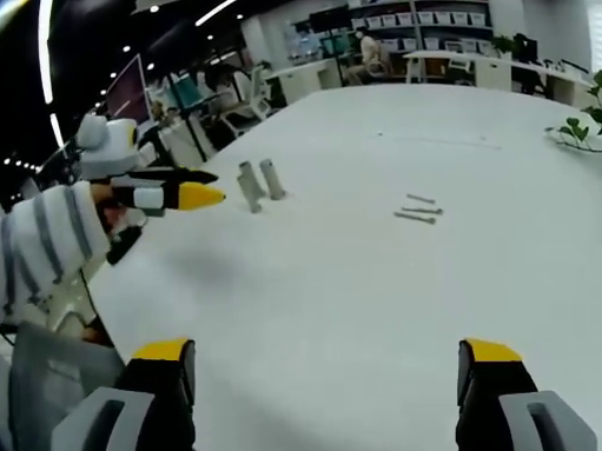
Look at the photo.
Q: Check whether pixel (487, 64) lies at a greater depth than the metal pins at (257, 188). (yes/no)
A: Yes
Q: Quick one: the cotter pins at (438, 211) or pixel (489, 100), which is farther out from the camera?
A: The farther one is pixel (489, 100).
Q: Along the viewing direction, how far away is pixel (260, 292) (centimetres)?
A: I'd say 26.3 cm.
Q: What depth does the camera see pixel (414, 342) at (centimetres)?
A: Somewhere near 17.2 cm.
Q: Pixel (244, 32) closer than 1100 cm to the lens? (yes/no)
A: Yes
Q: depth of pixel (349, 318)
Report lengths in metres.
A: Looks like 0.209 m.
